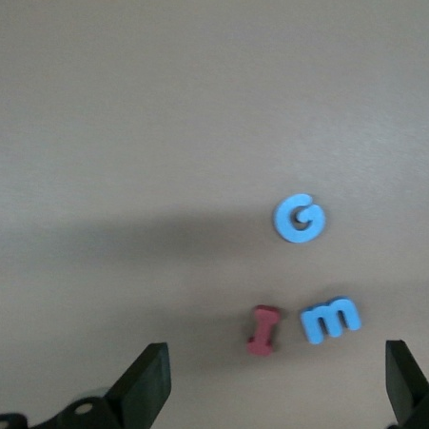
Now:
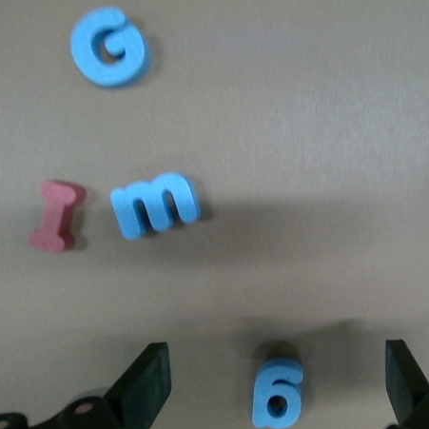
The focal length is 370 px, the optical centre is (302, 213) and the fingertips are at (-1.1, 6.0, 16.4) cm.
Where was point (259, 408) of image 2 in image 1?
out of view
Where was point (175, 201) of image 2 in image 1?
[345, 316]
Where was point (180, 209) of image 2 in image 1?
[348, 322]
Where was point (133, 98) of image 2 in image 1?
[312, 248]
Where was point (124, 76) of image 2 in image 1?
[310, 237]
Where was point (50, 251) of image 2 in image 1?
[260, 354]
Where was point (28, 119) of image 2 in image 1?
[242, 265]
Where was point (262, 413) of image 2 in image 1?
out of view
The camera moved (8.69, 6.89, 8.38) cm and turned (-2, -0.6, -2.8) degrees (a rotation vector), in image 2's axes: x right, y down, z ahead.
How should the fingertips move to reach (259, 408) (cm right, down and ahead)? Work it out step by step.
Same point in image 1: out of view, so can't triangulate
Depth by eye ≈ 17.2 cm
Right of the camera = (x − centre x) × depth ÷ focal length = (259 − 302) × 17.2 ÷ 370 = -2.0 cm
Down from the camera = (y − centre y) × depth ÷ focal length = (408 − 213) × 17.2 ÷ 370 = 9.1 cm
From the fingertips = (right, down, depth) − fingertips = (-2.0, 9.1, 17.2) − (-1.1, 6.0, 16.4) = (-0.9, 3.1, 0.8) cm
Between the fingers? no
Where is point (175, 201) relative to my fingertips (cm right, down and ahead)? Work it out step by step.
Same point in image 1: (345, 316)
Lens distortion: small
Corrected for the turn = (345, 316) rotated by (2, 0.6, 2.8) degrees = (344, 304)
Disparity in x = 344 − 175 = 169 px
Pixels from centre = 344 − 302 = 42 px
Depth = (focal length × move right − pixels from centre × move ahead) ÷ disparity = (370 × 8.69 − 42 × 8.38) ÷ 169 = (3215.3 − 351.96) ÷ 169 = 2863.34 ÷ 169 = 16.9 cm
Right of the camera = (x − centre x) × depth ÷ focal length = (175 − 302) × 16.9 ÷ 370 = -5.8 cm
Down from the camera = (y − centre y) × depth ÷ focal length = (201 − 213) × 16.9 ÷ 370 = -0.5 cm
From the fingertips = (right, down, depth) − fingertips = (-5.8, -0.5, 16.9) − (-1.1, 6.0, 16.4) = (-4.7, -6.5, 0.5) cm
Between the fingers? no
